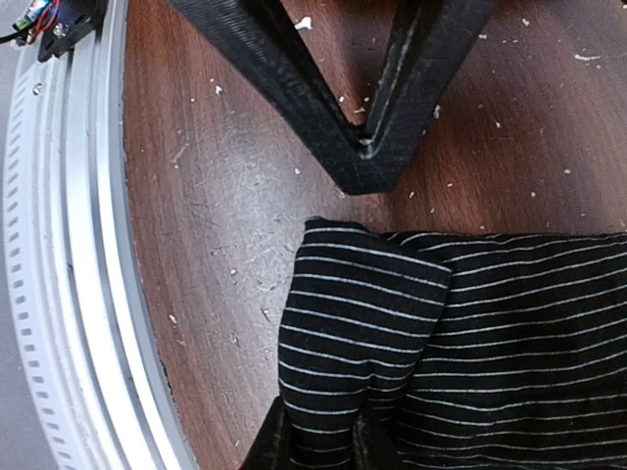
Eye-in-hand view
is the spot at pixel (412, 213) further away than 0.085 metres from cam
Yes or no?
yes
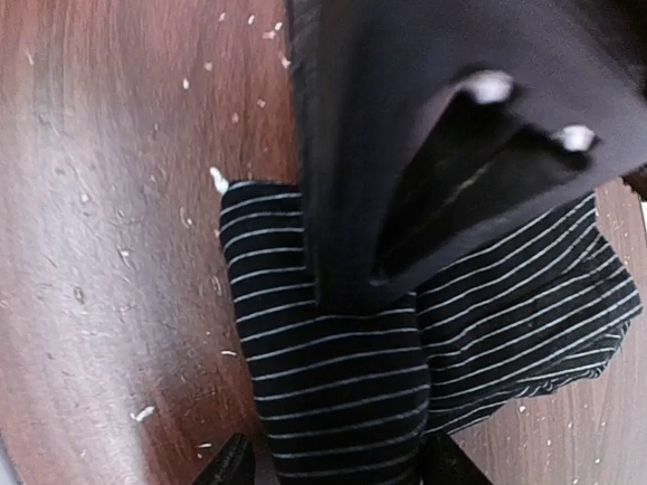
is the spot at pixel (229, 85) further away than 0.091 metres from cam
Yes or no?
yes
